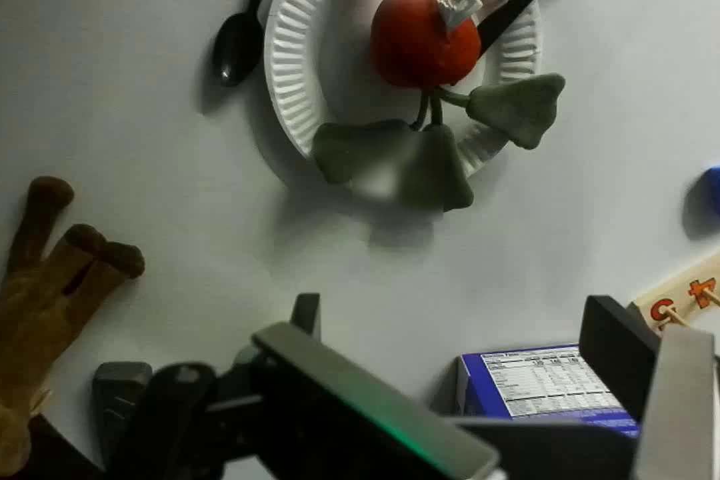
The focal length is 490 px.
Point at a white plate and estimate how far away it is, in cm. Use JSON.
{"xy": [328, 87], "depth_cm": 41.6}
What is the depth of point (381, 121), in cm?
42.8
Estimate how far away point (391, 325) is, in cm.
54.2
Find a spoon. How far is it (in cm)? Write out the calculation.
Position in the image: (239, 44)
Edges: (215, 43), (263, 43)
Apparent span = 263 - 215 = 48 px
True span ≈ 3.7 cm
Depth = focal length × true span / apparent span = 490 × 3.7 / 48 = 37.8 cm
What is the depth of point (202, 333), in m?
0.526
